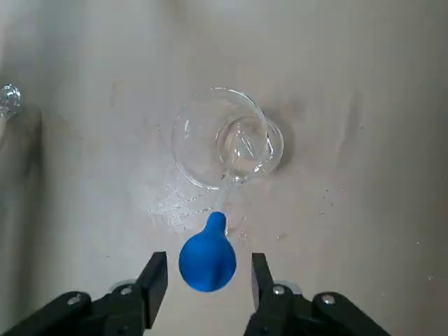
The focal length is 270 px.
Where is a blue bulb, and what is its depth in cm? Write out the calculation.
Location: (207, 260)
Edge pixels: (179, 260), (231, 247)
Size in pixels = √((231 - 179)² + (260 - 247)²) = 54 px
True size ≈ 3.1 cm
Distance = focal length × true size / size in pixels = 270 × 3.1 / 54 = 15.5 cm
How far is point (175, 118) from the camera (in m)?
0.390
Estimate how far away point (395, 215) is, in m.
0.298
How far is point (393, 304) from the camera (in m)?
0.300
